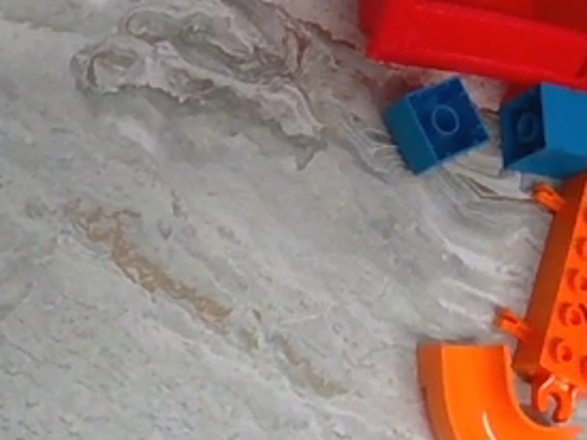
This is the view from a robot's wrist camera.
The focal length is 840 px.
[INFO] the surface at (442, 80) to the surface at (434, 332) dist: 0.12 metres
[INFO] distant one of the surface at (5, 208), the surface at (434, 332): the surface at (434, 332)
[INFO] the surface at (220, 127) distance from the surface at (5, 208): 0.09 metres
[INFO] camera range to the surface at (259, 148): 0.34 metres
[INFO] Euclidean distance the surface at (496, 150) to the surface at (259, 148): 0.12 metres
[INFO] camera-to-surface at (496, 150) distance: 0.39 metres
